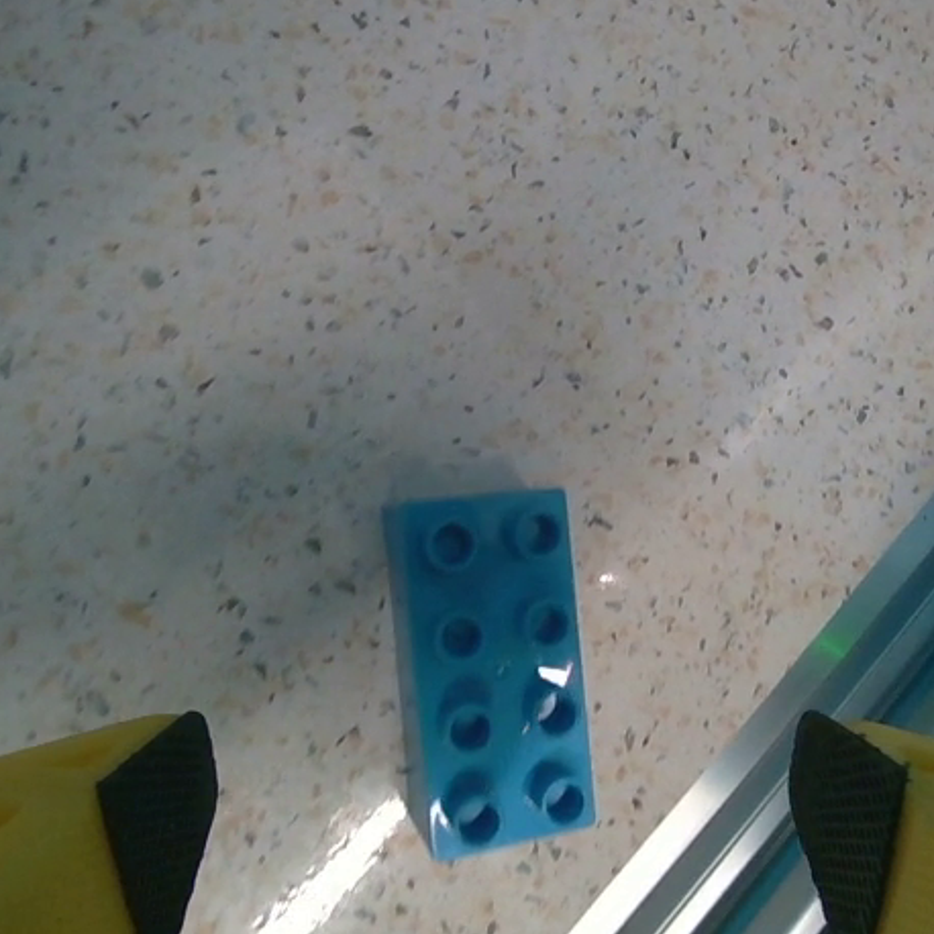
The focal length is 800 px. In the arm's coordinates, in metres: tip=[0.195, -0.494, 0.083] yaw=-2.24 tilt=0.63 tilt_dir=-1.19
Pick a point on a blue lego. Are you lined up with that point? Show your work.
Blue lego: pixel (490, 673)
Where the gripper would land, going straight down: (414, 683)
Error right in the picture: about 0.013 m
Error up in the picture: about 0.001 m
Picture right, in the arm's axes = (cos(yaw), sin(yaw)) = (cos(-2.24), sin(-2.24)) = (-0.620, -0.784)
Picture up, in the arm's axes = (-sin(yaw), cos(yaw)) = (0.784, -0.620)
Move = error right * picture right + error up * picture up = 0.013 * (-0.620, -0.784) + 0.001 * (0.784, -0.620) = (-0.007, -0.011) m
New position = tip + move = (0.195, -0.494) + (-0.007, -0.011) = (0.188, -0.505) m
Length of the move = sqrt((-0.007)^2 + (-0.011)^2) = 0.013 m
Lined up (within 0.02 m)? 0.013 < 0.02, so yes
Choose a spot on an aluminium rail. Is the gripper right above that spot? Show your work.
Aluminium rail: pixel (902, 592)
Where the gripper would land, going straight down: (414, 683)
Error right in the picture: about 0.127 m
Error up in the picture: about 0.010 m
Picture right, in the arm's axes = (cos(yaw), sin(yaw)) = (cos(-2.24), sin(-2.24)) = (-0.620, -0.784)
Picture up, in the arm's axes = (-sin(yaw), cos(yaw)) = (0.784, -0.620)
Move = error right * picture right + error up * picture up = 0.127 * (-0.620, -0.784) + 0.010 * (0.784, -0.620) = (-0.071, -0.106) m
New position = tip + move = (0.195, -0.494) + (-0.071, -0.106) = (0.124, -0.600) m
Length of the move = sqrt((-0.071)^2 + (-0.106)^2) = 0.128 m
Lined up (within 0.02 m)? 0.128 >= 0.02, so no
